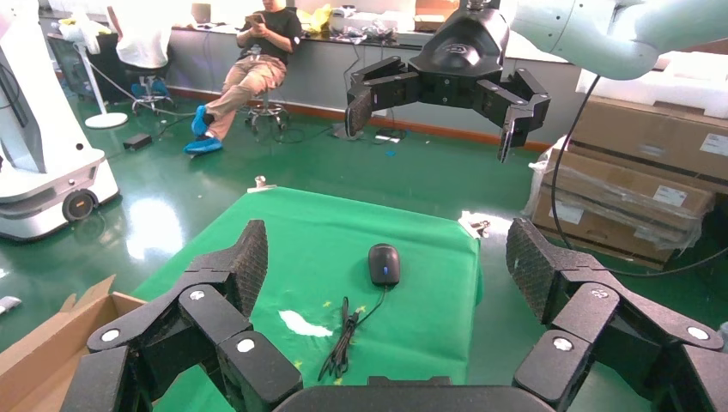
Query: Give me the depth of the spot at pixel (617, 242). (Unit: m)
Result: It's about 1.835 m away.
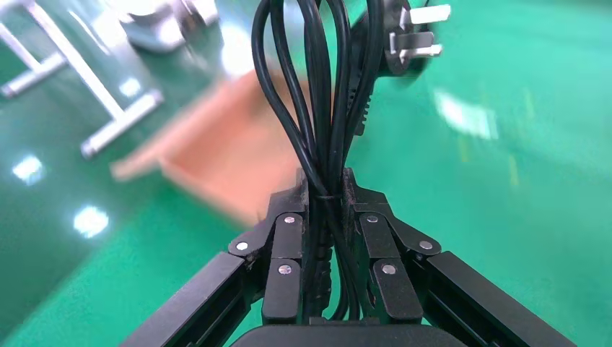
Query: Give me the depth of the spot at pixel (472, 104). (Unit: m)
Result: It's about 0.468 m away.
